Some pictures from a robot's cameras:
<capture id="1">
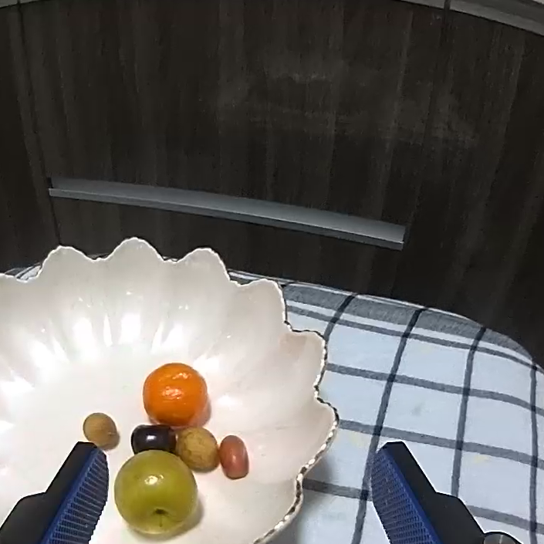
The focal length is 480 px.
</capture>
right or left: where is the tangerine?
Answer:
left
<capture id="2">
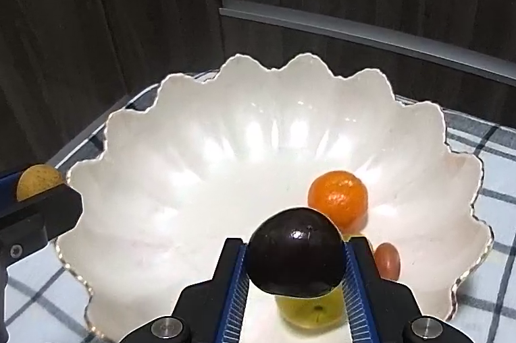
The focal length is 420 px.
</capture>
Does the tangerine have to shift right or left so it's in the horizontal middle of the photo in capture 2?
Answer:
left
